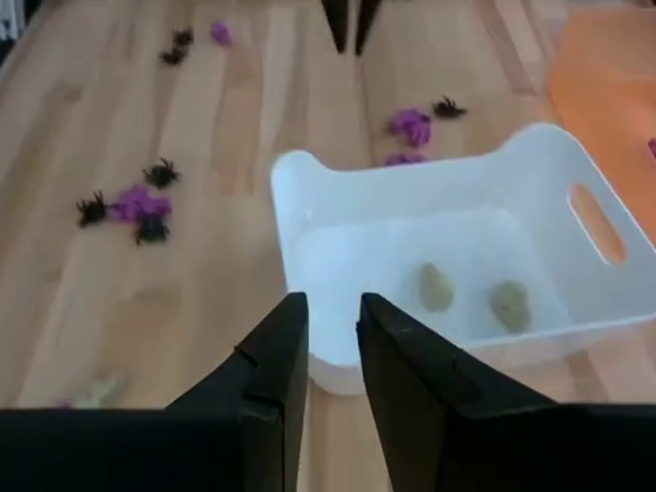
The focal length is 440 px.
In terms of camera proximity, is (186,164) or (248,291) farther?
(186,164)

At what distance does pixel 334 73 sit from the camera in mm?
446

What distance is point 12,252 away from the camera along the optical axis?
0.313 meters

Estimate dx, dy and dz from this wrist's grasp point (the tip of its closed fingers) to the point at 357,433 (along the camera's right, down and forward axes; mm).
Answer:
(13, 90, 149)

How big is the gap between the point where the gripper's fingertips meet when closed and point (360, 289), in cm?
20.0

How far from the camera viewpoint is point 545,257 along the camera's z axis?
0.321 meters

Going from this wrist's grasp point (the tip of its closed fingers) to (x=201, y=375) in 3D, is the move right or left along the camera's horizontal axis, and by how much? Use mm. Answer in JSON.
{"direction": "left", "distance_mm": 82}

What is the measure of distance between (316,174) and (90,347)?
7.22 inches

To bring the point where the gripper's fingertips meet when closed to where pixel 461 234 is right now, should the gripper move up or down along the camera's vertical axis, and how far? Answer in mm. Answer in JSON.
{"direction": "up", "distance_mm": 27}

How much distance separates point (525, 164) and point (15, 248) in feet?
1.219

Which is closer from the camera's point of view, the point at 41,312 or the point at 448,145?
the point at 41,312

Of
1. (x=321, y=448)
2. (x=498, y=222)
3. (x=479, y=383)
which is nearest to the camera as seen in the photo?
(x=479, y=383)

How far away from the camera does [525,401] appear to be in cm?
6.2

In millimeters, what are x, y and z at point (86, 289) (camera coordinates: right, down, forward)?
(-169, 30, 300)

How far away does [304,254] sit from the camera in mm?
320

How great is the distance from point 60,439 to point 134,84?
1.521 ft

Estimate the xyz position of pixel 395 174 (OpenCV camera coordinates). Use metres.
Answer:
(0.045, -0.048, 0.304)

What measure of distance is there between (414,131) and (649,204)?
177mm

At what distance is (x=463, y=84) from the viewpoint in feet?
1.457

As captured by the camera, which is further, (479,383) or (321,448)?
(321,448)

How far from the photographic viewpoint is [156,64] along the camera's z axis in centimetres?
44.5

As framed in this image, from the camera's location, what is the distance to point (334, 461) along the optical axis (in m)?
0.250

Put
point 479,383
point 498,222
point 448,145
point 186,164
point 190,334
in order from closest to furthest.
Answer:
point 479,383 < point 190,334 < point 498,222 < point 186,164 < point 448,145

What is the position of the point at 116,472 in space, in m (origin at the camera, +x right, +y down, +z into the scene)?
(-0.017, 0.018, 0.034)

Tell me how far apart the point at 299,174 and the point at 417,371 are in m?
0.222

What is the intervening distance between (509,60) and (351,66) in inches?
6.42

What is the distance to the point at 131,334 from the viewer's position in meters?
0.284
